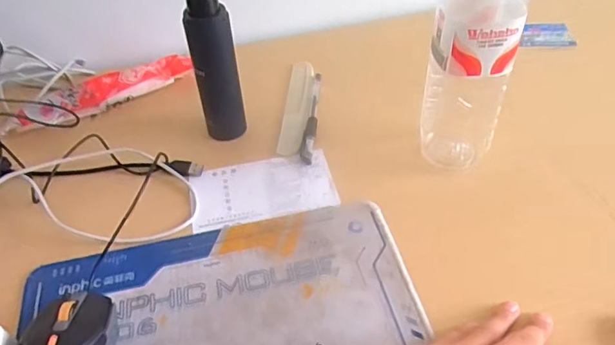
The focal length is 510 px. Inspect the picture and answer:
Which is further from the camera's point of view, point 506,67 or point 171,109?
point 171,109

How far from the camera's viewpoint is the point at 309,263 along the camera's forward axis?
1.354 feet

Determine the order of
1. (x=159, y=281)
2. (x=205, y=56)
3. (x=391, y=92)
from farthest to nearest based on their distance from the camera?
(x=391, y=92) > (x=205, y=56) > (x=159, y=281)

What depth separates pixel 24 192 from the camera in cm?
47.1

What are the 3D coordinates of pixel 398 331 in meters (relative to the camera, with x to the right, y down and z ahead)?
(0.066, 0.115, 0.368)

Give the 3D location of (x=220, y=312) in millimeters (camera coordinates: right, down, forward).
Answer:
(-66, 106, 388)

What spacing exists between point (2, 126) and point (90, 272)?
23.4 centimetres

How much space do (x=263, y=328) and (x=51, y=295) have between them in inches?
6.81

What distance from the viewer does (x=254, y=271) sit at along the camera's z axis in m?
0.411

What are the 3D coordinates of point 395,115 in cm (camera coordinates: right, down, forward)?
(9.3, -6.0, 54.2)

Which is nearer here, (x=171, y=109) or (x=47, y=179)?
(x=47, y=179)

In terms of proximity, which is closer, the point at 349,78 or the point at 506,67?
the point at 506,67

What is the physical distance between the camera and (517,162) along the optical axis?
50.3 centimetres

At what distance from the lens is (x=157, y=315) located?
0.387 m

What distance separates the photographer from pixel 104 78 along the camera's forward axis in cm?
58.5

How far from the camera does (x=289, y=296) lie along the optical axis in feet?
1.296

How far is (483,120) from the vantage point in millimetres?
455

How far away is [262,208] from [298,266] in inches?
2.93

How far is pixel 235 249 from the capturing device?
426 mm

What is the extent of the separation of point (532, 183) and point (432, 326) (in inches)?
7.45

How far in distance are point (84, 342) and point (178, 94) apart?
1.075 feet

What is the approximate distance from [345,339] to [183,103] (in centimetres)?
33.9

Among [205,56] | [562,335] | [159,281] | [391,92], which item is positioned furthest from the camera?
[391,92]
